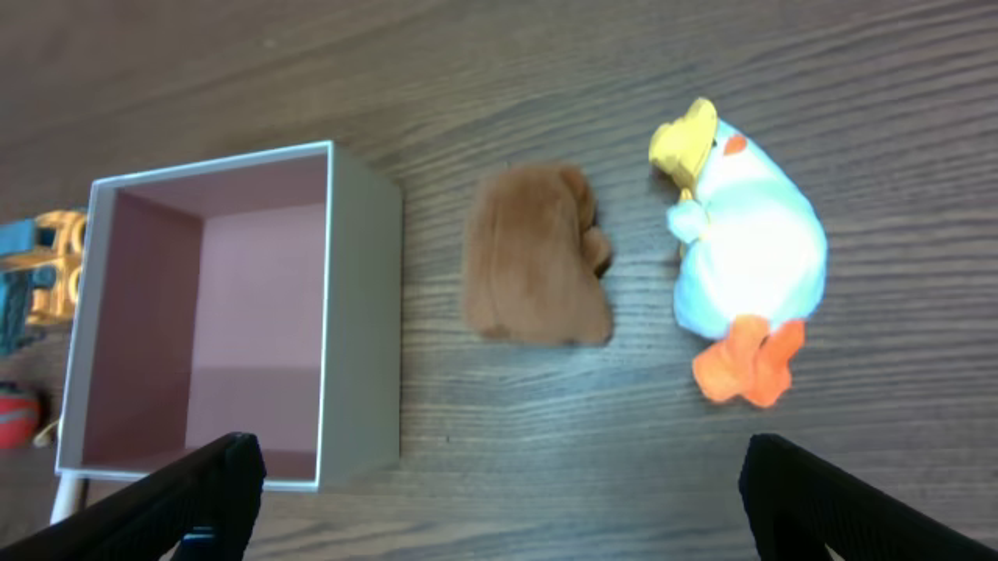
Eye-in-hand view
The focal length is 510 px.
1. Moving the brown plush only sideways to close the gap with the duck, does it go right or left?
Right.
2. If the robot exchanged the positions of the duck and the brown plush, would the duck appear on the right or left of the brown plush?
Left.
